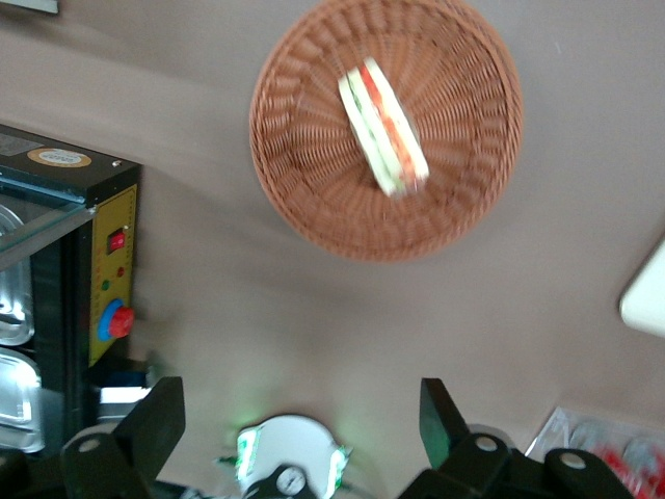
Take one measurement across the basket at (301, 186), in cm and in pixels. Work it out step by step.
Real span ≈ 29.3 cm
Opposite edges: (250, 130), (521, 130)
Apparent span = 521 - 250 = 271 px
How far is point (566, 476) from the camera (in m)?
0.090
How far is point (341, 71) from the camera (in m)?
0.455
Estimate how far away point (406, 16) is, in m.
0.412
